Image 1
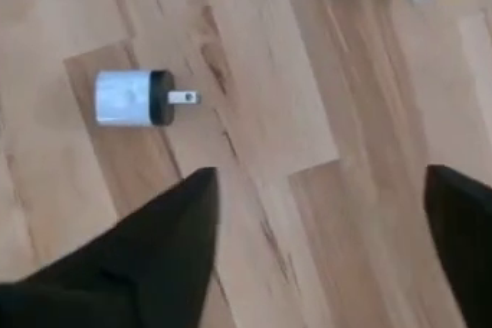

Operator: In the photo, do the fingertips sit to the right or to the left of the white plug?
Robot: Right.
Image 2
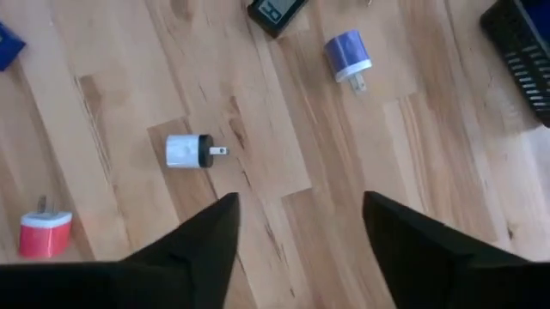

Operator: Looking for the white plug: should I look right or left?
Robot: Left.
